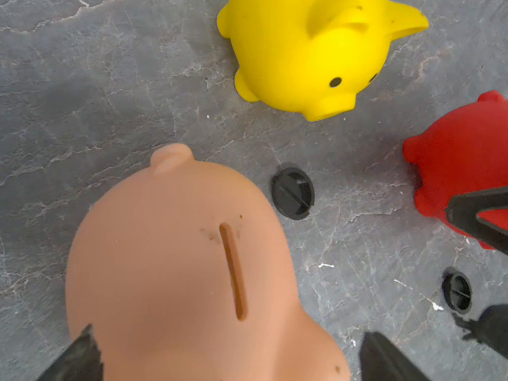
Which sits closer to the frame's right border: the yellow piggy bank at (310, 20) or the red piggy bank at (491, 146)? the red piggy bank
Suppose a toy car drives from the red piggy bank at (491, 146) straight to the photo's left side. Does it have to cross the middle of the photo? yes
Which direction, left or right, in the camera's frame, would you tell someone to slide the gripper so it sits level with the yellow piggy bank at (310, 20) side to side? right
